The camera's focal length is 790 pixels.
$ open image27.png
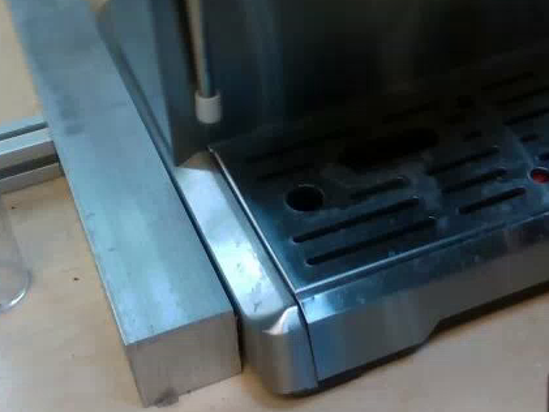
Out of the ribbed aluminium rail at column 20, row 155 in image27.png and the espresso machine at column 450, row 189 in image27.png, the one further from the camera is the ribbed aluminium rail.
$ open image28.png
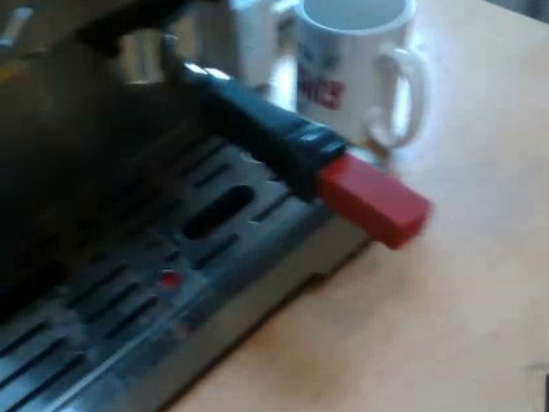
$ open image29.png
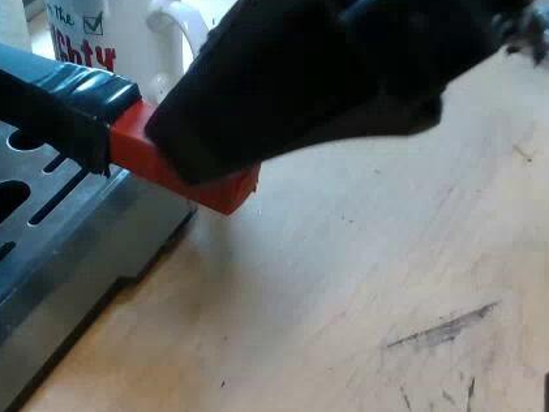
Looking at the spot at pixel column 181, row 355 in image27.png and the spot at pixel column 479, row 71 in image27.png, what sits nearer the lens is the spot at pixel column 181, row 355 in image27.png.
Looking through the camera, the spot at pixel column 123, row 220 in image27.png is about 39.6cm away.
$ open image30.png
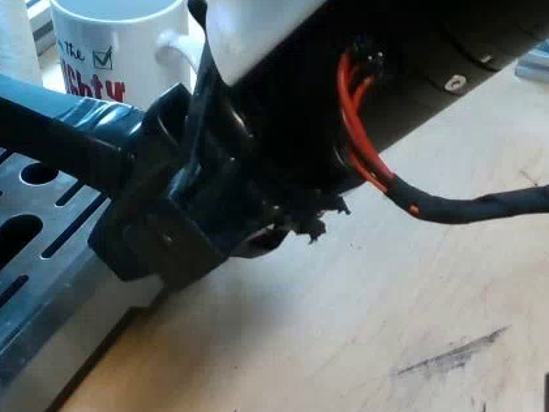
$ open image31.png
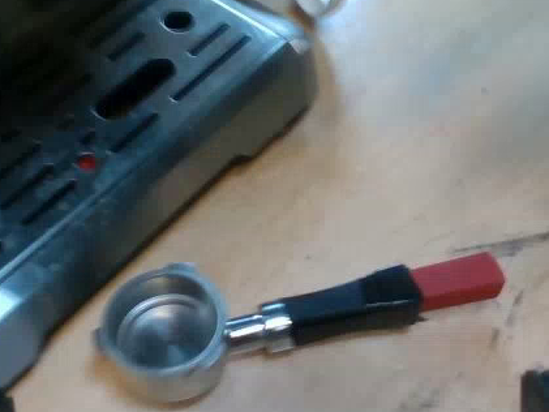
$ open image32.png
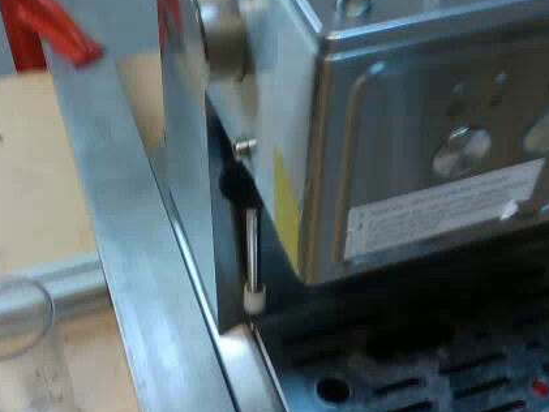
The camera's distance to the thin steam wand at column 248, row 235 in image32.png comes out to 40.6cm.
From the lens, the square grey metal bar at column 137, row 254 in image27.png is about 37.9cm away.
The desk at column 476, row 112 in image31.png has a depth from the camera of 52.1cm.
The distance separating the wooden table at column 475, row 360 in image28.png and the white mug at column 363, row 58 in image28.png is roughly 21.6cm.
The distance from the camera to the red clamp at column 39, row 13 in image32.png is 65.5cm.
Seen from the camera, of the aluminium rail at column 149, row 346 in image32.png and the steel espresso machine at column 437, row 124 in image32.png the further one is the aluminium rail.
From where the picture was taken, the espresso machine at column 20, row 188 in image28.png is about 44.1cm away.
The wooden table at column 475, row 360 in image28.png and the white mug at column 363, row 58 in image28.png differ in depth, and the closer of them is the wooden table.
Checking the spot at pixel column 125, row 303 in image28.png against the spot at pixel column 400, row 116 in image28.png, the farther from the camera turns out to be the spot at pixel column 400, row 116 in image28.png.
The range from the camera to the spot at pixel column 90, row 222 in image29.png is 35.8cm.
